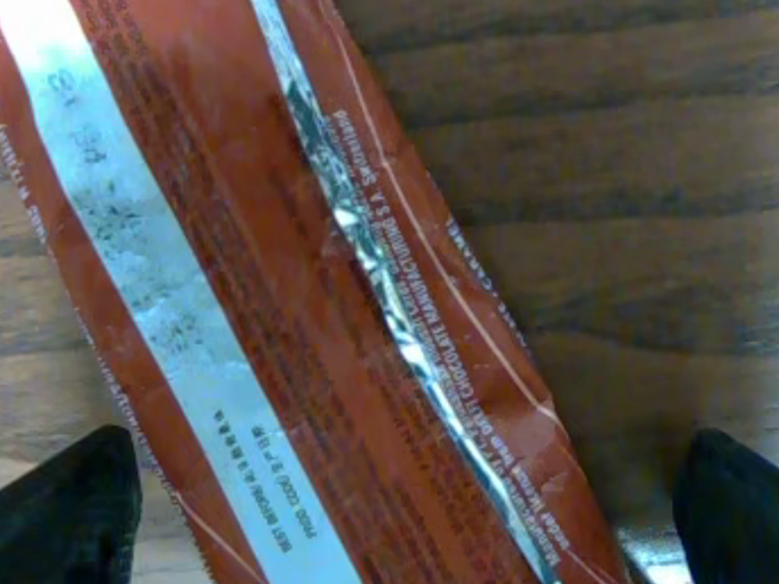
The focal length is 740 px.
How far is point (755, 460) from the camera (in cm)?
8.1
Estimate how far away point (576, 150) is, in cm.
9.4
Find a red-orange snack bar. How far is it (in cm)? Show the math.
Pixel: (334, 392)
Edge pixels: (66, 286), (396, 120)
Span in the image = sqrt((396 - 66)^2 + (286 - 120)^2) = 369 px
Actual span ≈ 4.3 cm
Distance from the camera = focal length * actual span / span in the image = 740 * 4.3 / 369 = 8.6 cm
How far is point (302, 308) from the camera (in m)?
0.083
